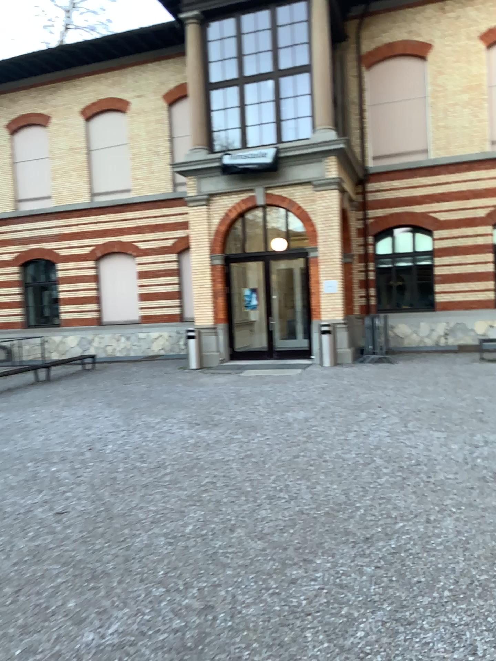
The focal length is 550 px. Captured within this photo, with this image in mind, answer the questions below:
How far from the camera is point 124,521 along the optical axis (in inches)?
165

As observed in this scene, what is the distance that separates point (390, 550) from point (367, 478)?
1361mm

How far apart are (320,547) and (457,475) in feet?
5.91

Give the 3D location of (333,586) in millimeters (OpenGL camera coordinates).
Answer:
(489, -1488, -3088)

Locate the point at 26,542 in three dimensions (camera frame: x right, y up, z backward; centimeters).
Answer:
(-159, -158, -392)

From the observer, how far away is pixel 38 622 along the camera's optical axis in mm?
2916

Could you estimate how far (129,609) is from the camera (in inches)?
118

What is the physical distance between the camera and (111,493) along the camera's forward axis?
4.77m

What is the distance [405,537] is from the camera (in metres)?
3.64

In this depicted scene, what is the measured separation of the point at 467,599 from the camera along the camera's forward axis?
289 centimetres

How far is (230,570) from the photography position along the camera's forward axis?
132 inches

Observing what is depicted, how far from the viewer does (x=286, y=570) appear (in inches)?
130

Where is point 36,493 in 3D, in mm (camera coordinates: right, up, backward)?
(-1881, -1517, -4871)

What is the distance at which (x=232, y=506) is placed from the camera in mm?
4379
